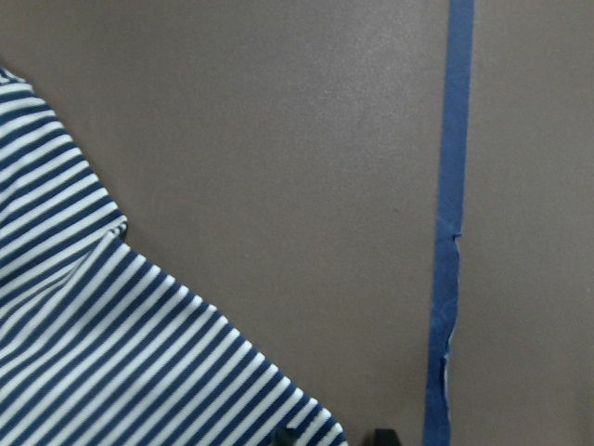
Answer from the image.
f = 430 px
Prompt: Looking at this photo, what's the depth of the point at (520, 176)?
A: 4cm B: 2cm C: 9cm D: 17cm
Response: D

Prompt: Say how far the point at (520, 176) is from the point at (533, 231). No need to be exact.
Response: 2cm

Prompt: For this image, determine the depth of the point at (144, 36).
A: 12cm B: 17cm
Response: B

